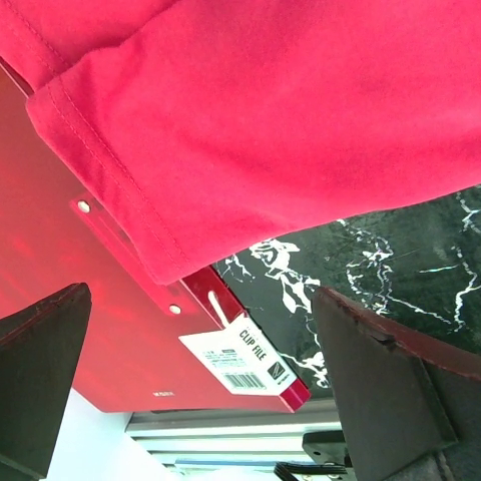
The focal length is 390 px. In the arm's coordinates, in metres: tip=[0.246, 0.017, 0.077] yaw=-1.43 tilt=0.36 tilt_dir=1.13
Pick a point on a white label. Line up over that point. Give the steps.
White label: pixel (238, 355)
Spot straight below the gripper: (238, 214)
Offset right in the picture ≈ 0.007 m
Offset up in the picture ≈ -0.111 m
Picture right, in the arm's axes = (cos(yaw), sin(yaw)) = (cos(-1.43), sin(-1.43)) = (0.140, -0.990)
Picture up, in the arm's axes = (-sin(yaw), cos(yaw)) = (0.990, 0.140)
Move = offset right × picture right + offset up × picture up = 0.007 × (0.140, -0.990) + (-0.111) × (0.990, 0.140) = (-0.109, -0.022) m
Goal = tip + move = (0.246, 0.017) + (-0.109, -0.022) = (0.137, -0.005) m
Distance to move = √((-0.109)² + (-0.022)²) = 0.111 m
Lined up already (within 0.02 m)? 0.111 ≥ 0.02, so no
